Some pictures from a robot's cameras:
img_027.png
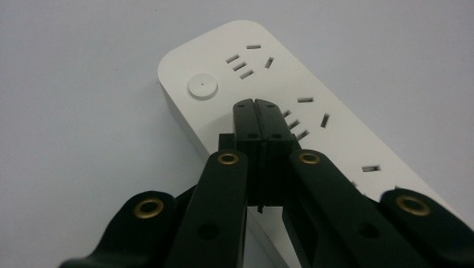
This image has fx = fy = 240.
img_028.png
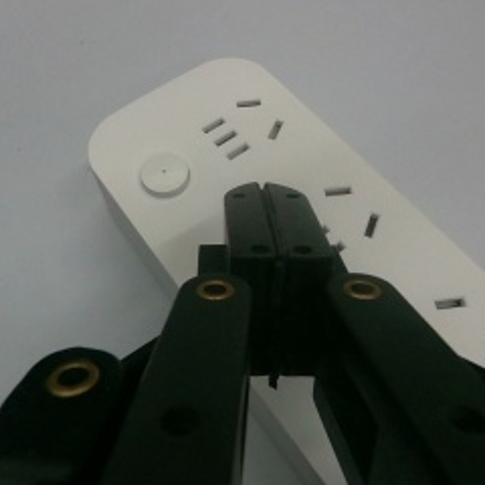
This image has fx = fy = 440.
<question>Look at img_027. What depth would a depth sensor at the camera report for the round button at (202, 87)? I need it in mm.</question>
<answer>117 millimeters.</answer>
